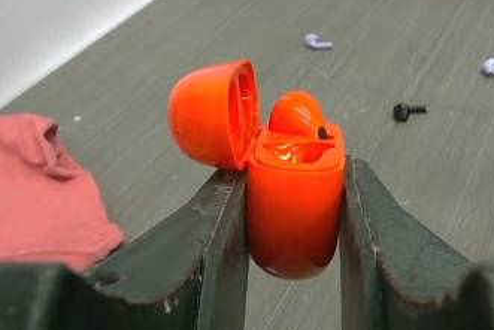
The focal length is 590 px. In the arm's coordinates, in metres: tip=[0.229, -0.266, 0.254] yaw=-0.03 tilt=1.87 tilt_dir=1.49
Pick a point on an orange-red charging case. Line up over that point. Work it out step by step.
Orange-red charging case: pixel (290, 156)
Spot straight below the gripper: (290, 168)
Offset right in the image ~ 0.004 m
Offset up in the image ~ -0.020 m, after correcting for the viewing angle (in raw pixels, the point is above the landing spot)
Image right, in the arm's axes = (cos(yaw), sin(yaw)) = (cos(-0.03), sin(-0.03)) = (1.000, -0.030)
Image up, in the arm's axes = (-sin(yaw), cos(yaw)) = (0.030, 1.000)
Move = offset right * image right + offset up * image up = 0.004 * (1.000, -0.030) + (-0.020) * (0.030, 1.000) = (0.003, -0.020) m
New position = tip + move = (0.229, -0.266) + (0.003, -0.020) = (0.232, -0.286) m
Distance to move = sqrt(0.003**2 + (-0.020)**2) = 0.02022 m
Lined up before the move (within 0.02 m)? 0.02022 >= 0.02, so no
